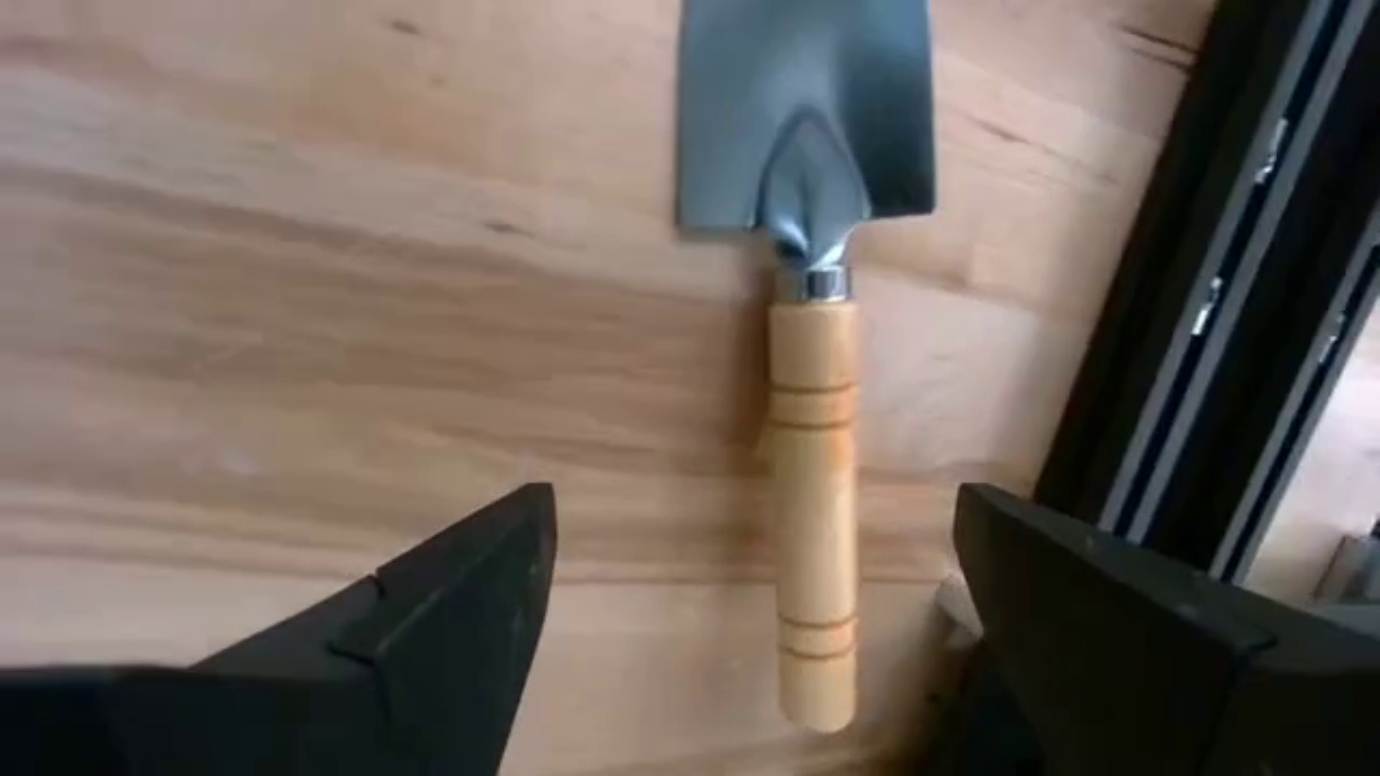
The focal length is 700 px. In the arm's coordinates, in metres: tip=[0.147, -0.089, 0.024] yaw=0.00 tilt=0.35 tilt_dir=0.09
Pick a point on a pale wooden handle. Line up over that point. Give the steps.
Pale wooden handle: pixel (813, 507)
Going straight down, the gripper lands at: (691, 421)
Gap right in the picture: about 0.020 m
Gap up in the picture: about -0.015 m
Picture right, in the arm's axes = (cos(yaw), sin(yaw)) = (cos(0.00), sin(0.00)) = (1.000, 0.000)
Picture up, in the arm's axes = (-sin(yaw), cos(yaw)) = (0.000, 1.000)
Move = gap right * picture right + gap up * picture up = 0.020 * (1.000, 0.000) + (-0.015) * (0.000, 1.000) = (0.020, -0.015) m
Goal = tip + move = (0.147, -0.089) + (0.020, -0.015) = (0.167, -0.104) m
Length of the move = sqrt(0.020^2 + (-0.015)^2) = 0.025 m
Lined up already (within 0.02 m)? 0.025 >= 0.02, so no
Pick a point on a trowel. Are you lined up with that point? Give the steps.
Trowel: pixel (809, 324)
Going straight down, the gripper lands at: (691, 421)
Gap right in the picture: about 0.019 m
Gap up in the picture: about 0.022 m
Picture right, in the arm's axes = (cos(yaw), sin(yaw)) = (cos(0.00), sin(0.00)) = (1.000, 0.000)
Picture up, in the arm's axes = (-sin(yaw), cos(yaw)) = (0.000, 1.000)
Move = gap right * picture right + gap up * picture up = 0.019 * (1.000, 0.000) + 0.022 * (0.000, 1.000) = (0.019, 0.022) m
Goal = tip + move = (0.147, -0.089) + (0.019, 0.022) = (0.166, -0.067) m
Length of the move = sqrt(0.019^2 + 0.022^2) = 0.029 m
Lined up (within 0.02 m)? 0.029 >= 0.02, so no
